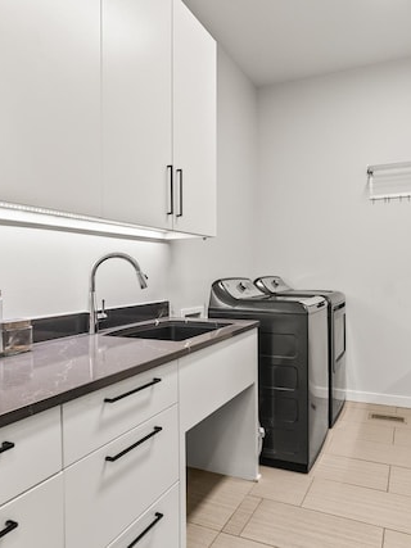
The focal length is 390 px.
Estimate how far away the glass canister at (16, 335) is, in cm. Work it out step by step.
Endpoints: (15, 320), (15, 354)
Real size ≈ 11.5 cm
Apparent size = 354 − 320 = 34 px
Depth = focal length × real size / apparent size = 390 × 11.5 / 34 = 131.9 cm
